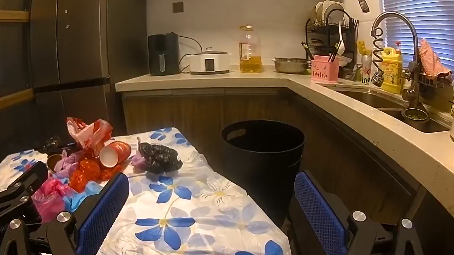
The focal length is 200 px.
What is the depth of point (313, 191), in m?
0.094
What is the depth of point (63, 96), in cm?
102.0
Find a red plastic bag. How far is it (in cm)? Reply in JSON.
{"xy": [92, 136], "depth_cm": 41.0}
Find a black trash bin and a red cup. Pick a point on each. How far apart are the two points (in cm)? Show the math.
Black trash bin: at (254, 170), depth ≈ 42.9 cm
Red cup: at (117, 151), depth ≈ 44.2 cm
Difference in the image plane ≈ 31.8 cm
Depth difference = 44.2 − 42.9 = 1.3 cm
Total distance = √(difference in the image plane² + depth difference²) = √(31.8² + 1.3²) = 31.8 cm
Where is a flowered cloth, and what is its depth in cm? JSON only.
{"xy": [190, 252], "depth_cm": 26.8}
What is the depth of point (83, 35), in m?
0.901
